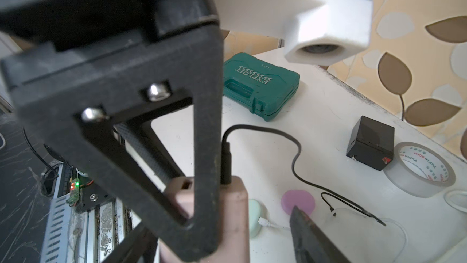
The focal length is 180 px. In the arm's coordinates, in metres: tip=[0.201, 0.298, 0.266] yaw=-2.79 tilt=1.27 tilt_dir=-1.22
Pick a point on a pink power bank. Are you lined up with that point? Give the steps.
Pink power bank: pixel (235, 213)
Where the gripper would land, going straight down: (223, 223)
Error right in the image ~ 0.006 m
Error up in the image ~ -0.002 m
Image right, in the arm's axes = (cos(yaw), sin(yaw)) = (cos(-2.79), sin(-2.79)) = (-0.939, -0.344)
Image up, in the arm's axes = (-sin(yaw), cos(yaw)) = (0.344, -0.939)
Move = error right * image right + error up * image up = 0.006 * (-0.939, -0.344) + (-0.002) * (0.344, -0.939) = (-0.006, 0.000) m
New position = tip + move = (0.201, 0.298) + (-0.006, 0.000) = (0.195, 0.298) m
Distance to move = sqrt((-0.006)**2 + 0.000**2) = 0.006 m
Lined up (within 0.02 m)? 0.006 < 0.02, so yes
